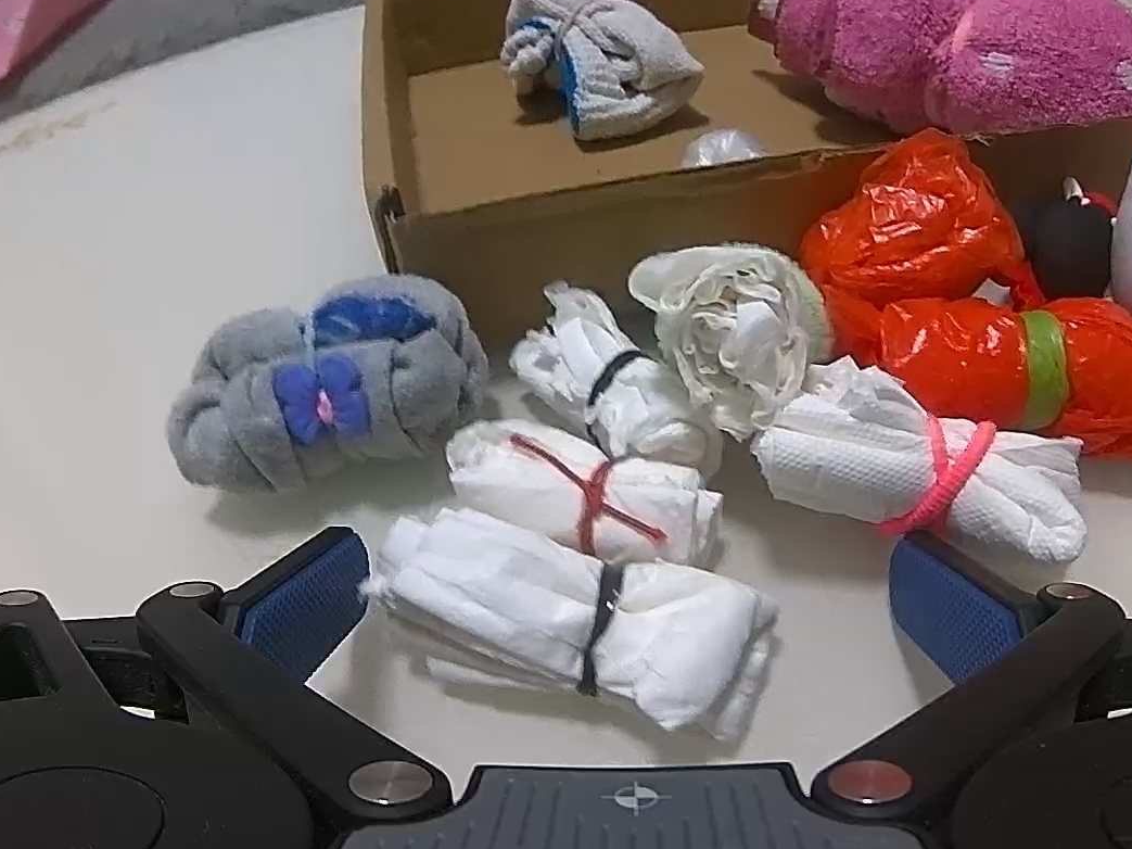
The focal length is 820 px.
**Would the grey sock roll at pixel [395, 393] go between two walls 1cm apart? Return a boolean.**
False

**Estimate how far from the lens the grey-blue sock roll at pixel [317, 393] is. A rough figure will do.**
16cm

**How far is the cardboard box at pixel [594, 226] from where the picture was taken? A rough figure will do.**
19cm

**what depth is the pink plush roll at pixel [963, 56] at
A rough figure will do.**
24cm

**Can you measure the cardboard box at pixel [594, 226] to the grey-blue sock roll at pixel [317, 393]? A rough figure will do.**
7cm

